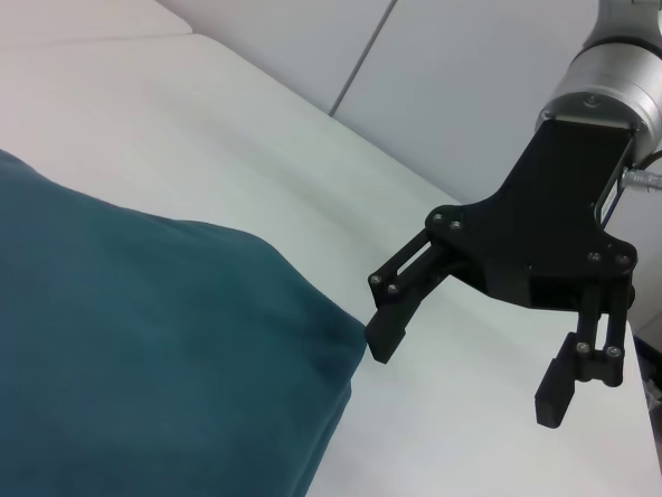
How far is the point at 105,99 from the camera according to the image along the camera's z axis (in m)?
0.533

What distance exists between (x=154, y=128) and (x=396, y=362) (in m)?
0.265

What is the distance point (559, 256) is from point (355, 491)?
0.488 ft

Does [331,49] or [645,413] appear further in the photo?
[331,49]

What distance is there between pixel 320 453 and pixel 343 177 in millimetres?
368

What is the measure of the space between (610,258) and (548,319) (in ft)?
1.210

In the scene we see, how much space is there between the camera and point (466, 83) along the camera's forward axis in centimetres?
74.2

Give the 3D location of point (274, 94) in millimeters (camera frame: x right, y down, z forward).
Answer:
(-62, -169, 751)

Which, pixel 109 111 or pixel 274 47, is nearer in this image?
pixel 109 111

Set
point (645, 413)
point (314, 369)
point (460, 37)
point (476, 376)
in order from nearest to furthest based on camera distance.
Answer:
point (314, 369), point (476, 376), point (645, 413), point (460, 37)

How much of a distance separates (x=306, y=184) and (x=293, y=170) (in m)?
0.020

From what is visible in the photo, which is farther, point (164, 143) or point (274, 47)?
point (274, 47)

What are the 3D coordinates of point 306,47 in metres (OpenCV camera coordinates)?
(-0.027, -0.229, 0.781)

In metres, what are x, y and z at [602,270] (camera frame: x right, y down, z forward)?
(0.106, 0.009, 0.270)

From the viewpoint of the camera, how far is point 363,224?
58.9 centimetres

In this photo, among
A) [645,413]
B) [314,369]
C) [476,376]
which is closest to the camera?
[314,369]

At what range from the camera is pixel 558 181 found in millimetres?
305

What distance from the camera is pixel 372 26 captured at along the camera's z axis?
752 millimetres

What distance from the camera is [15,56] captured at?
512mm

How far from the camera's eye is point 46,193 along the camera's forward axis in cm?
37.5

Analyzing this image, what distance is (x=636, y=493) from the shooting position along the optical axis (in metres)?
0.459

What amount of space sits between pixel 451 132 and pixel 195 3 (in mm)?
332

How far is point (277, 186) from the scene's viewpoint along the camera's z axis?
56.5 centimetres
